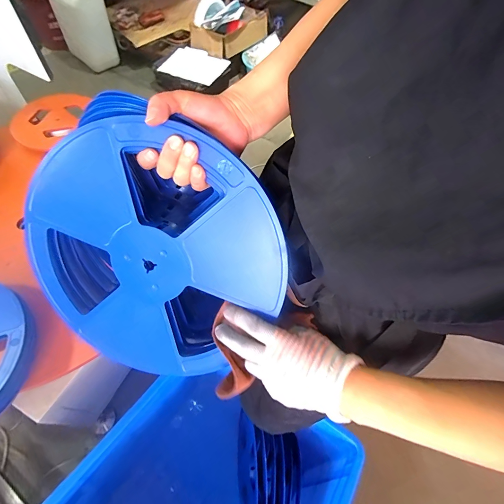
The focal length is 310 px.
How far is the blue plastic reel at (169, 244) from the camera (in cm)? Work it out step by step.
Edge pixels: (26, 244), (285, 244)
True size ≈ 30.9 cm
Size in the image = 285 − 26 = 259 px
Distance = focal length × true size ÷ size in the image = 310 × 30.9 ÷ 259 = 37.0 cm
